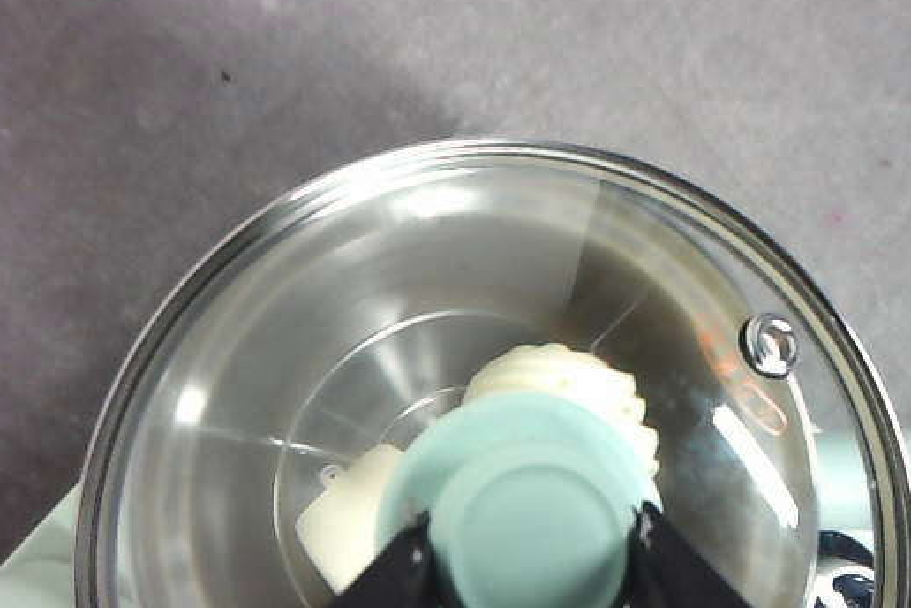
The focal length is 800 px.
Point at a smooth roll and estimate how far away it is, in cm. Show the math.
Position in the image: (348, 516)
Edge pixels: (315, 566), (398, 449)
Size in the image = √((398 - 315)² + (566 - 449)²) = 143 px
Real size ≈ 3.3 cm
Depth = focal length × real size / size in the image = 800 × 3.3 / 143 = 18.5 cm
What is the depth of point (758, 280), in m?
0.169
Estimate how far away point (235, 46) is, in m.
0.333
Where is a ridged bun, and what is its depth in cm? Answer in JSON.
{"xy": [565, 380], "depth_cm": 18.2}
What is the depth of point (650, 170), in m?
0.168
